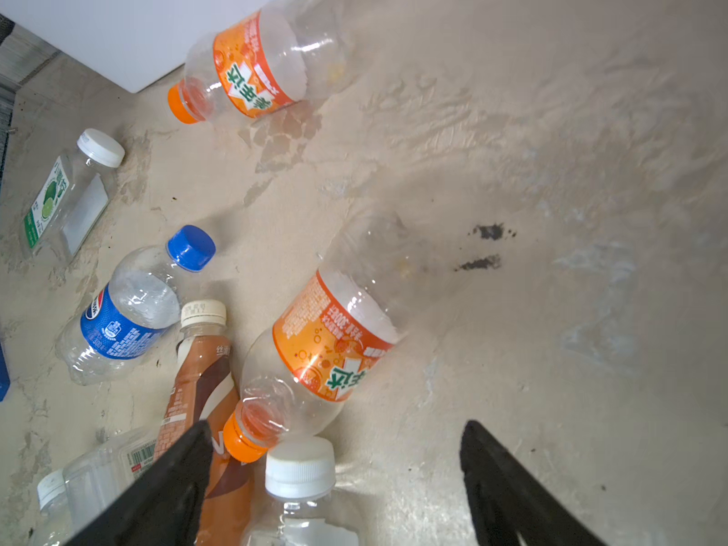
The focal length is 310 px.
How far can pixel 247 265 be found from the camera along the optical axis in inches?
9.63

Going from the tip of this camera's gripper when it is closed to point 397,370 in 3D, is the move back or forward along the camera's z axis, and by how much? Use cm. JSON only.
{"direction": "forward", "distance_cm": 9.5}

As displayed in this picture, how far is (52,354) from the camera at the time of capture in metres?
0.343

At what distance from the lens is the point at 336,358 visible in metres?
0.149

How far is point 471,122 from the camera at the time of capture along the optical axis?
0.193 meters

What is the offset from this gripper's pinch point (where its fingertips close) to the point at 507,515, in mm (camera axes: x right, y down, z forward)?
(42, 3, -19)

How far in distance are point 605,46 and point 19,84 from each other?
2.792ft

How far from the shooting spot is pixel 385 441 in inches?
7.36

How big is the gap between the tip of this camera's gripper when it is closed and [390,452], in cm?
10.6

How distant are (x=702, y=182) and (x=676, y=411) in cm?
9.6

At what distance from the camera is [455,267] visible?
0.186 m

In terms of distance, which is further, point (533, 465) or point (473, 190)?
point (473, 190)

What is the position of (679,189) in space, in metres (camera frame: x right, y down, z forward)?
(0.144, -0.036, 0.154)

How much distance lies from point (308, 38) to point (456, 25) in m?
0.097

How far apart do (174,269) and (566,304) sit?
251 mm

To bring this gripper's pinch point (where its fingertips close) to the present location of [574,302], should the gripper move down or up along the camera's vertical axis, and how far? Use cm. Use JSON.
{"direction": "up", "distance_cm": 3.6}

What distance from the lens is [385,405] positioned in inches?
7.47

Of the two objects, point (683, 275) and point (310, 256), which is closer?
point (683, 275)

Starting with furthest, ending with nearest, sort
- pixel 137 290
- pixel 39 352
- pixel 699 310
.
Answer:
1. pixel 39 352
2. pixel 137 290
3. pixel 699 310

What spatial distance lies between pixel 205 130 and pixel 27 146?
0.435m

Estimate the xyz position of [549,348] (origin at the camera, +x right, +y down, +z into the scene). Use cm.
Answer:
(9.2, 3.6, 16.4)

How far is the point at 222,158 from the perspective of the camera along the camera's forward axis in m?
0.273

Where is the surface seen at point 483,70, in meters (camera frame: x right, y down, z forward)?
(0.072, -0.116, 0.195)

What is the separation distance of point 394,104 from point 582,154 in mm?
115

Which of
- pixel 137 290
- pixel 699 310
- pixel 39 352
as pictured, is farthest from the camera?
pixel 39 352

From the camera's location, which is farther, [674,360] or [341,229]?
[341,229]

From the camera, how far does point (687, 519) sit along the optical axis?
13.9 cm
